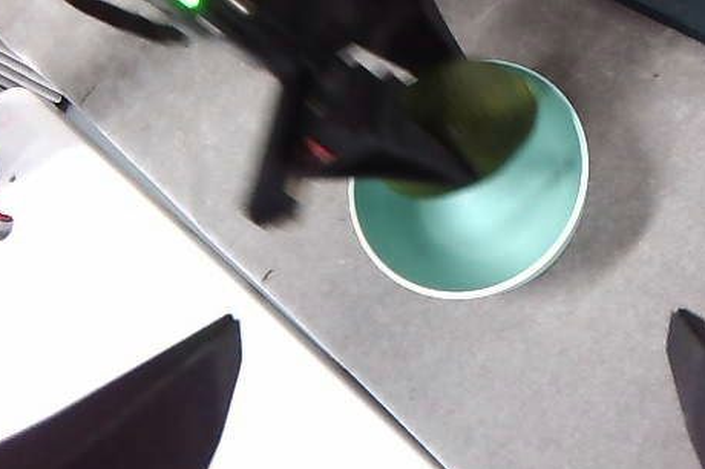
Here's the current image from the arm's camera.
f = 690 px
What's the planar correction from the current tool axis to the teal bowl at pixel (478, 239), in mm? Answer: In the gripper's frame, pointing the fingers straight at the teal bowl at pixel (478, 239) calls for a shift of 12 millimetres right and 98 millimetres down.
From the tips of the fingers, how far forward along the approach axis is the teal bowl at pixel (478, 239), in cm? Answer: Around 22.8 centimetres to go.
